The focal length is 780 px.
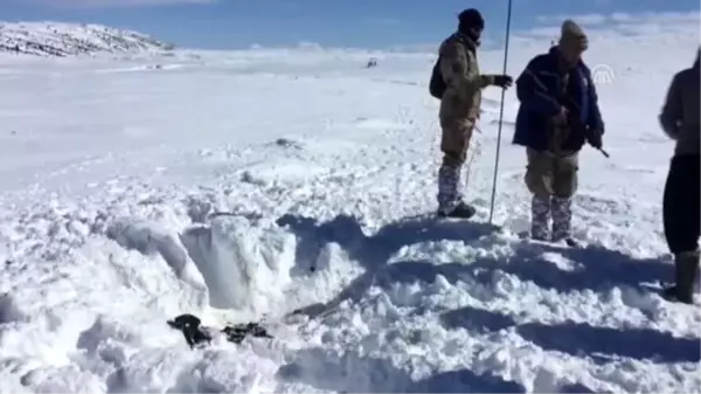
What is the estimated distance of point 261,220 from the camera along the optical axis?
6895 millimetres

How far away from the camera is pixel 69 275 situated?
524 cm

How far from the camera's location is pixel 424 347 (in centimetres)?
464

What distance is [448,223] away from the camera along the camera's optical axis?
23.0 ft

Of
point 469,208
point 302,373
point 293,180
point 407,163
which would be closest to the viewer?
point 302,373

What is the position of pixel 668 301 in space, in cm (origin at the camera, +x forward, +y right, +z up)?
(537, 218, -71)

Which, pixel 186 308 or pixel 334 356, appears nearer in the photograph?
pixel 334 356

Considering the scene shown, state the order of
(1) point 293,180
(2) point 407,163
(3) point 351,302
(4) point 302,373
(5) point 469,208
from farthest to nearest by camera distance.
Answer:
(2) point 407,163
(1) point 293,180
(5) point 469,208
(3) point 351,302
(4) point 302,373

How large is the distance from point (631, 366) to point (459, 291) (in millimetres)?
1394

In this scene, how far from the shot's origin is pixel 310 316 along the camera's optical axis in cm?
559

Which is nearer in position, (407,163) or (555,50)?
(555,50)

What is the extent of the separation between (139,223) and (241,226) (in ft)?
2.53

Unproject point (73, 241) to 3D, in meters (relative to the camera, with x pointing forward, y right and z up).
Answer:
(6.23, -2.21, -0.35)

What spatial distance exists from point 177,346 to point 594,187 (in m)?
7.46

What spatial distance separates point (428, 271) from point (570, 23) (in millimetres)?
2176

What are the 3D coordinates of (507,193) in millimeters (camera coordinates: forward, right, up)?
(9461, 1897, 42)

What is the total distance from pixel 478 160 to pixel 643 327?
312 inches

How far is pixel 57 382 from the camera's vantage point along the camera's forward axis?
3957 mm

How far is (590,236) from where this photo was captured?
707 cm

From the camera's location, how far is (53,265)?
17.8 feet

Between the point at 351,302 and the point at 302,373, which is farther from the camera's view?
the point at 351,302

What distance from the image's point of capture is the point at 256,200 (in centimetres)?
829

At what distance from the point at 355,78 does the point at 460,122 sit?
98.8ft
